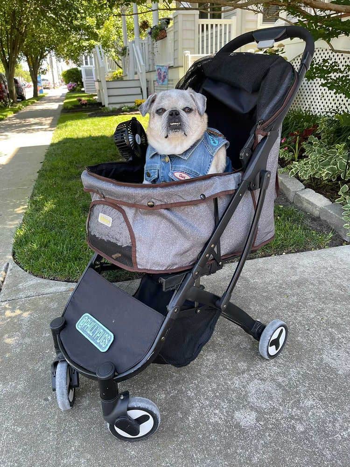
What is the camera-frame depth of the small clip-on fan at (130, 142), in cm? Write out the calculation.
Edges: (133, 117), (132, 161)
True size parallel to the image plane: about 24.7 cm
Apparent size = sqrt((133 - 132)^2 + (161 - 117)^2) = 44 px
Focal length: about 370 px
Distance from the camera = focal length * true size / apparent size = 370 * 24.7 / 44 = 207.7 cm
